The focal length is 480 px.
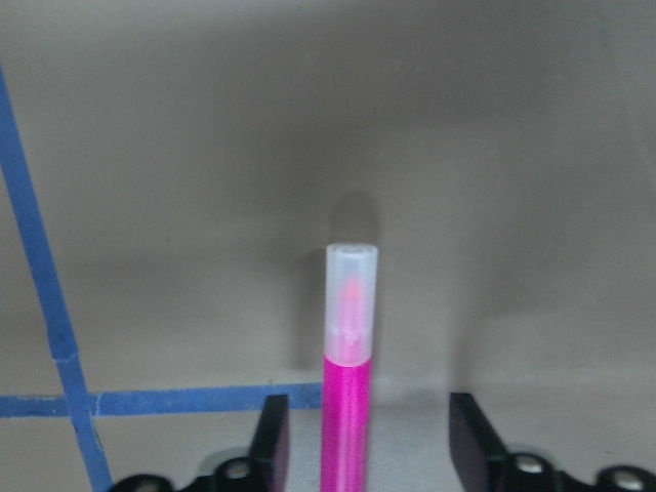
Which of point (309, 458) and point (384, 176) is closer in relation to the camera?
point (384, 176)

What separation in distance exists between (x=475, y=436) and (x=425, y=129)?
87 mm

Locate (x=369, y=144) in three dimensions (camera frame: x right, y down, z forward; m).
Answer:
(0.012, -0.032, 0.144)

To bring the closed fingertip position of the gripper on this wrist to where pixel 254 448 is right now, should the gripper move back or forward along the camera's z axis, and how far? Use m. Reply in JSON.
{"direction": "back", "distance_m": 0.039}

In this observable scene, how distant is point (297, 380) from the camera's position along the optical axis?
168 millimetres

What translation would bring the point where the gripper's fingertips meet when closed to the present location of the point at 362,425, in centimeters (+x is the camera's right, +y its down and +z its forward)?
(-0.2, 0.3, 0.1)

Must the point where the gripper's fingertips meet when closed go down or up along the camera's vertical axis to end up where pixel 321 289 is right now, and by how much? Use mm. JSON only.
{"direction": "up", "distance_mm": 44}

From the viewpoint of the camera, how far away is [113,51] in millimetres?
148

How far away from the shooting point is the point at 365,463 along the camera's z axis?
0.17 metres

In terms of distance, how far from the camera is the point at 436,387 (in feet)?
0.53

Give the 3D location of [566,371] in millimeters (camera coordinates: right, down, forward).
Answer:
(76, 40, 154)

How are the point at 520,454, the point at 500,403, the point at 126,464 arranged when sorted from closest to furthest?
the point at 520,454
the point at 500,403
the point at 126,464

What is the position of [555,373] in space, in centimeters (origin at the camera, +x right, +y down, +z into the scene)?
(7.3, 4.1, 15.5)

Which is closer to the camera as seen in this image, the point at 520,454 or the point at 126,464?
the point at 520,454

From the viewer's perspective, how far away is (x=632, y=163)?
136 mm

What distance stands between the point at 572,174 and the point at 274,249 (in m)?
0.09

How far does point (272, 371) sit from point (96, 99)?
4.23 inches

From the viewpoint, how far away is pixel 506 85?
135mm

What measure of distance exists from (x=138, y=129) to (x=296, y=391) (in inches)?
4.06

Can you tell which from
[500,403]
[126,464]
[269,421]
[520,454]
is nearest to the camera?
[520,454]

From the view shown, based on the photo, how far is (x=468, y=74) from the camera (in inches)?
5.33

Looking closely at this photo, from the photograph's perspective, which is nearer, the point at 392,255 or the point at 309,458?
the point at 392,255

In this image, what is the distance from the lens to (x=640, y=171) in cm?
13.6

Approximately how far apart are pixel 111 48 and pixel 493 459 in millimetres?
160

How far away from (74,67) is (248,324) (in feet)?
0.33

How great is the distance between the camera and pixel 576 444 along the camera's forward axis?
0.16 m

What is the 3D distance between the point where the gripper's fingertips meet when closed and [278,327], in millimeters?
43
